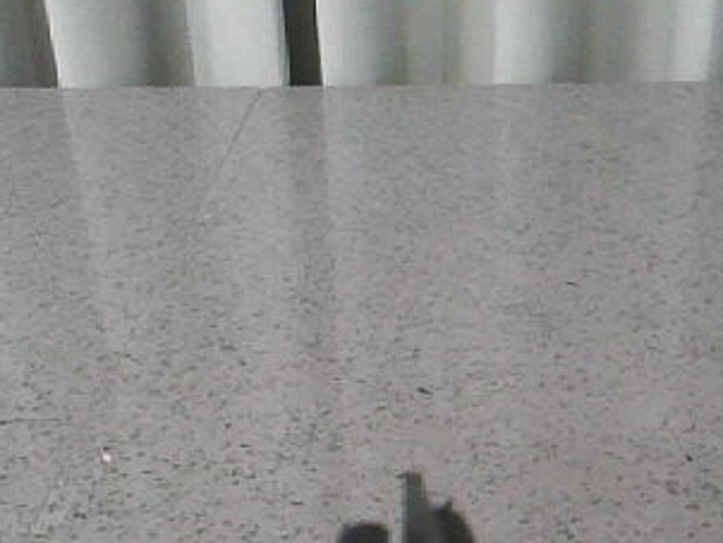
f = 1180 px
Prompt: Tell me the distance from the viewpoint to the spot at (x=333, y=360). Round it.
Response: 47 cm.

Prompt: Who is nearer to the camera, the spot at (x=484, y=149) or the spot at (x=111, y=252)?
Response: The spot at (x=111, y=252).

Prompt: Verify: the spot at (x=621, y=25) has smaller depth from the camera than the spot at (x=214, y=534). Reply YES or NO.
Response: NO.

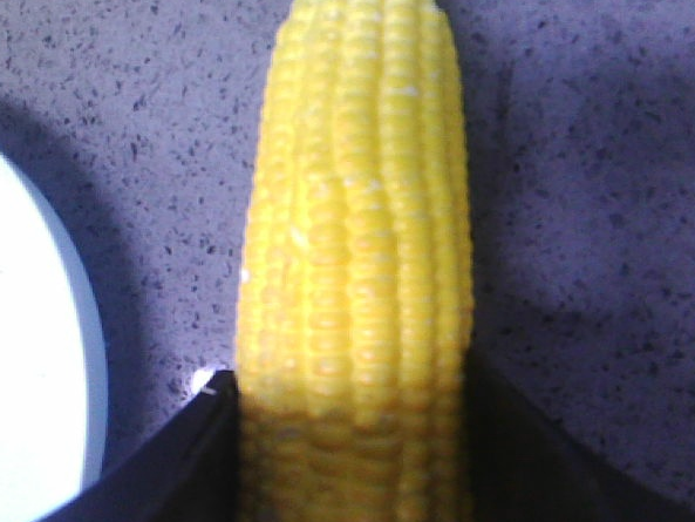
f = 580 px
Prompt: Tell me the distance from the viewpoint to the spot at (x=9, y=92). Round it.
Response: 18 cm.

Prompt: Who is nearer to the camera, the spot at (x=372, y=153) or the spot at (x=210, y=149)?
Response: The spot at (x=372, y=153).

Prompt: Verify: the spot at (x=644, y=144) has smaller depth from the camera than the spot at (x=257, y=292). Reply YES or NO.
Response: NO.

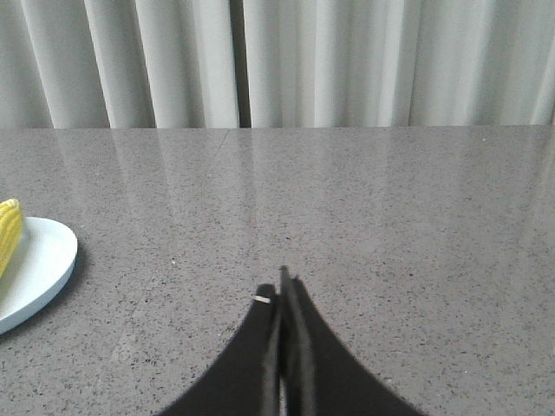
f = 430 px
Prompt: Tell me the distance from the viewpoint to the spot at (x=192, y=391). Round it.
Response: 7 cm.

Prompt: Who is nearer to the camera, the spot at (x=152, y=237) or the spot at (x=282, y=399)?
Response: The spot at (x=282, y=399).

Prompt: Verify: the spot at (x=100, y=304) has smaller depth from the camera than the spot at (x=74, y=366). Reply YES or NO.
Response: NO.

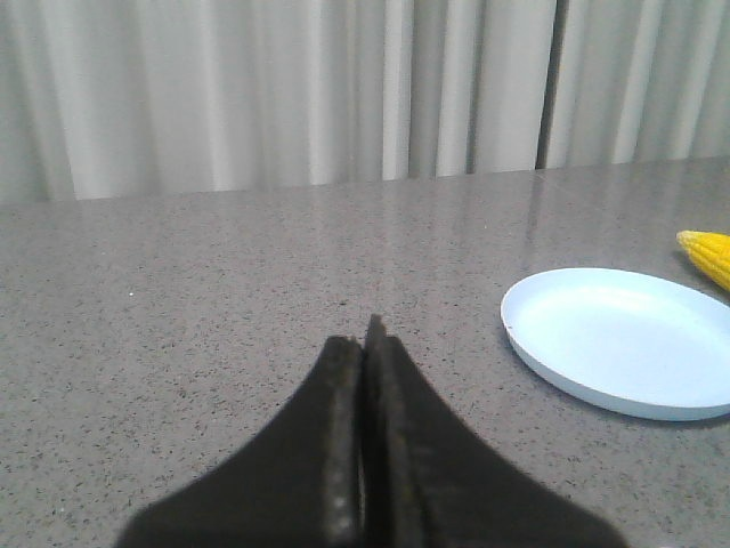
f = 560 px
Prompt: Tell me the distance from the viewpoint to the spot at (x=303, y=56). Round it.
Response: 73 cm.

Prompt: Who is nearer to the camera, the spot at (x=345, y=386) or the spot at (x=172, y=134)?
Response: The spot at (x=345, y=386).

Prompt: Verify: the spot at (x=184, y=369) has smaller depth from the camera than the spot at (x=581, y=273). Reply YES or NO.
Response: YES.

